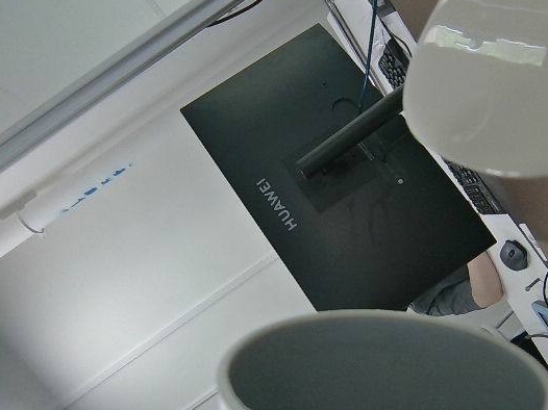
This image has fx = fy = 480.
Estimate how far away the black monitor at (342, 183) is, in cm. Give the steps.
Actual span ≈ 52.2 cm
Edges: (257, 61), (419, 295)
Span in the image = sqrt((419 - 257)^2 + (295 - 61)^2) = 285 px
Distance from the camera = focal length * actual span / span in the image = 480 * 52.2 / 285 = 87.9 cm
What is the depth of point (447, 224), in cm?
80.6
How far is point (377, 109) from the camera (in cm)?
75.4
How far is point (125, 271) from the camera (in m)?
2.469
